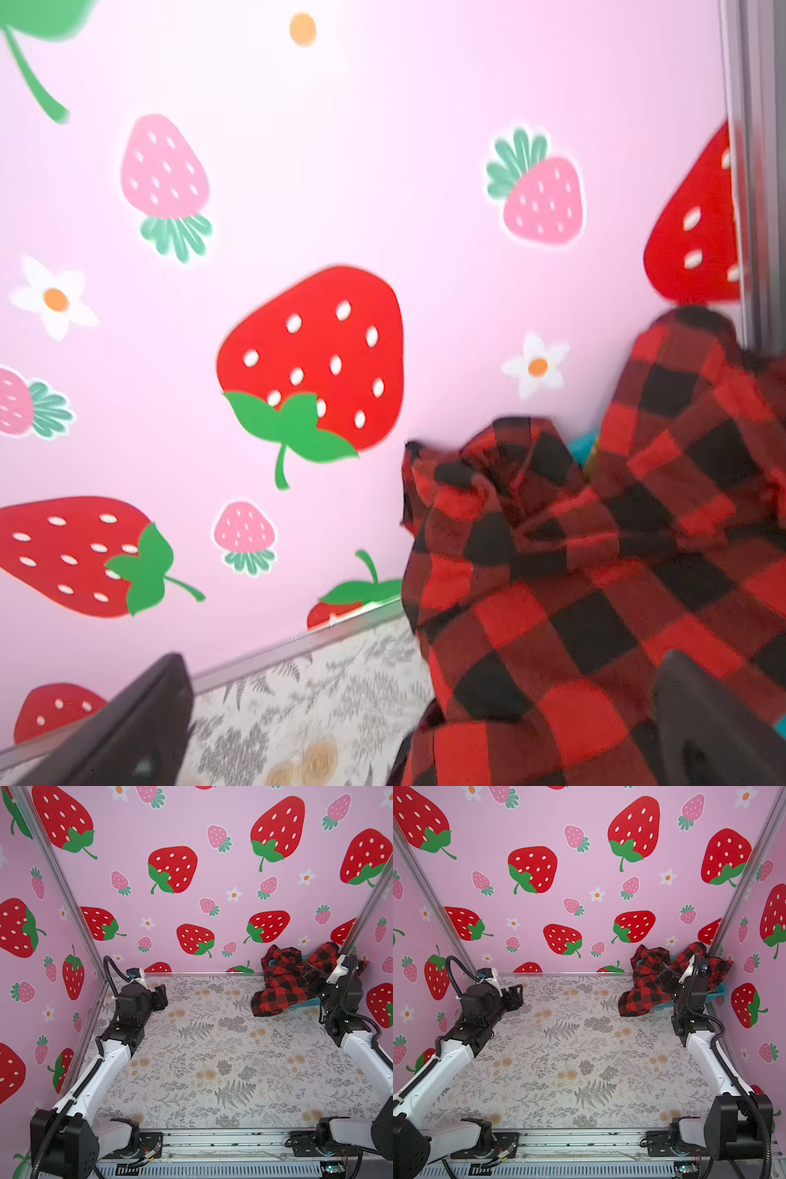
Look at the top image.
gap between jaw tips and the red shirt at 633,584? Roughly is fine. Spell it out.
Twenty-seven centimetres
